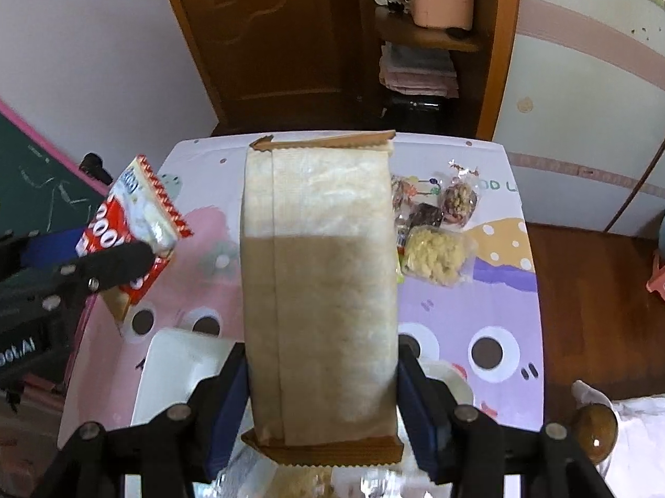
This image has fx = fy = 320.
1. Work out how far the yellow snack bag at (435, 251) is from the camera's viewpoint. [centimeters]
36.9 cm
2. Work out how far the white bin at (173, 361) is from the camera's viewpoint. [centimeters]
32.3 cm
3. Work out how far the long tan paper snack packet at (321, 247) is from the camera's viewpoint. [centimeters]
10.7 cm
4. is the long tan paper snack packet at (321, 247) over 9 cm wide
no
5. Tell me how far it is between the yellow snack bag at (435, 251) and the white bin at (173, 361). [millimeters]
332 mm
